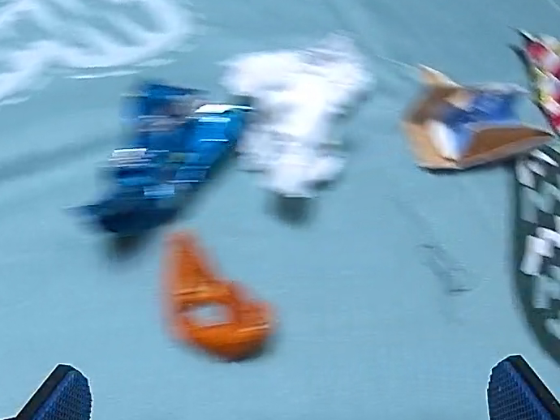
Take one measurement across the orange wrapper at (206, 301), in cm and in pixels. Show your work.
Physical size ~ 3.0 cm
Endpoints: (174, 337), (227, 279)
Size in pixels = sqrt((227 - 174)**2 + (337 - 279)**2) = 79 px
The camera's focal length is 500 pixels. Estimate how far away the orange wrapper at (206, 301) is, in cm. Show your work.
Depth = focal length * physical size / size in pixels = 500 * 3.0 / 79 = 19.0 cm
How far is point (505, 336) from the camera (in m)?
0.201
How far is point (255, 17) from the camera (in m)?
0.292
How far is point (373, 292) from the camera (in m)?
0.203
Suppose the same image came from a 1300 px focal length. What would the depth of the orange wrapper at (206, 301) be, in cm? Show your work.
Depth = focal length * physical size / size in pixels = 1300 * 3.0 / 79 = 49.4 cm
